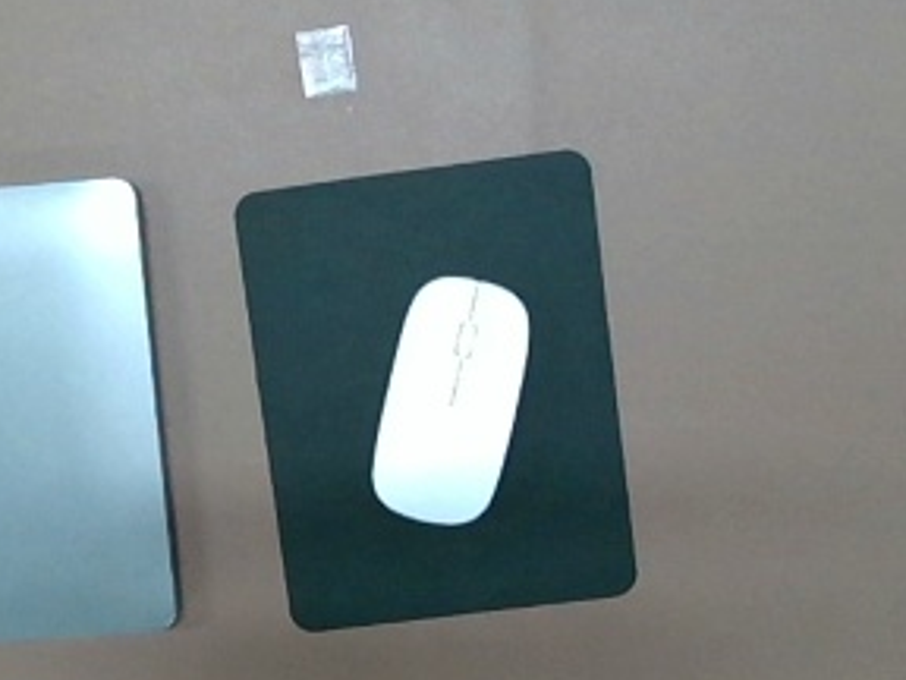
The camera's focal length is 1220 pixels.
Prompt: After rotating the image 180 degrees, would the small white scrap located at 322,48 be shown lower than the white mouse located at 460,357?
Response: yes

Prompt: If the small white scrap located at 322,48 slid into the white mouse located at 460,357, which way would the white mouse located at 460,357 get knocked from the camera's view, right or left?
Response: right

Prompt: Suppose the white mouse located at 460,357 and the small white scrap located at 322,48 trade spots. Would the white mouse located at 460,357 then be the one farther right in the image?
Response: no

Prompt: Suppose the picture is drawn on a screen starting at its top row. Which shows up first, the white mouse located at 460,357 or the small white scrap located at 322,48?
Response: the small white scrap

